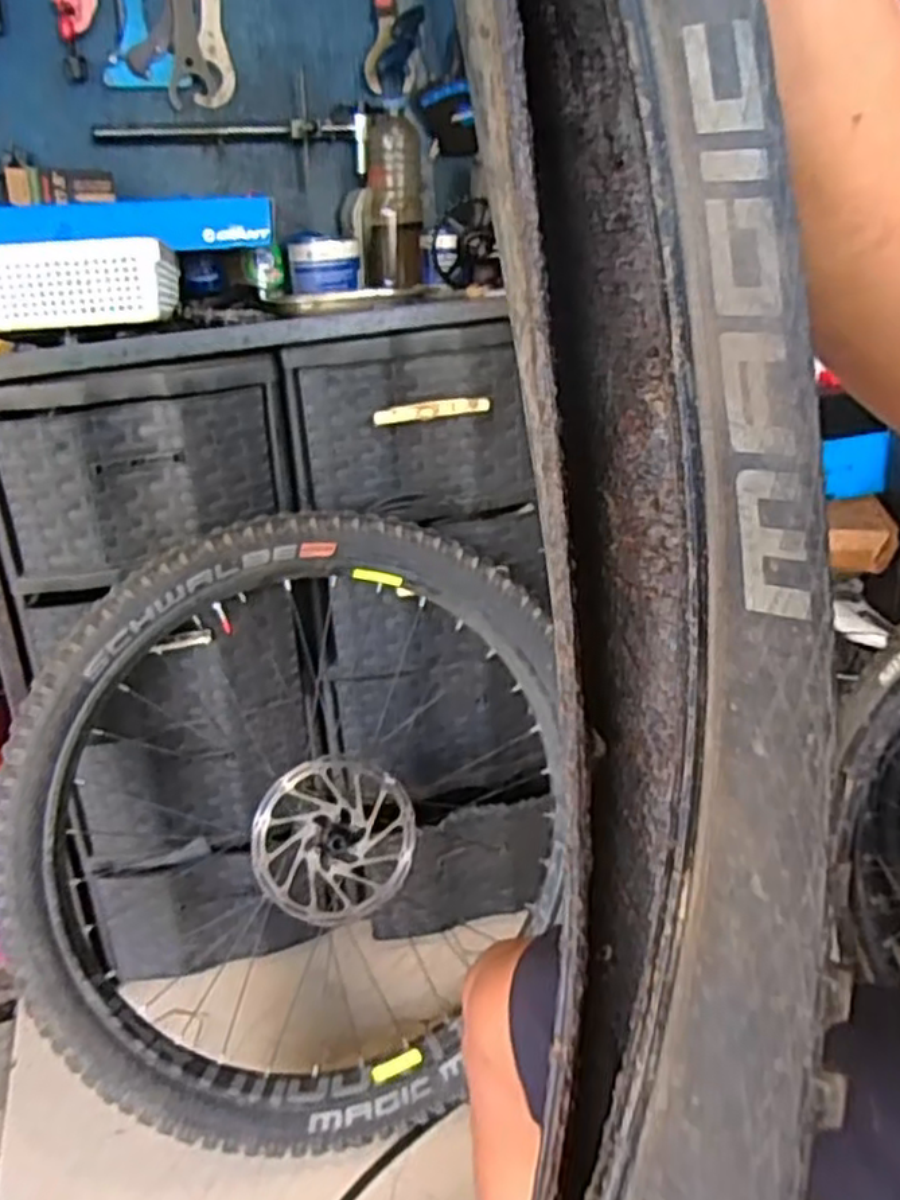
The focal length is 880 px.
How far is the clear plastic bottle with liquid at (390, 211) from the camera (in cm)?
129.9
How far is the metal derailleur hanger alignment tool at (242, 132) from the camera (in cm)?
127.3
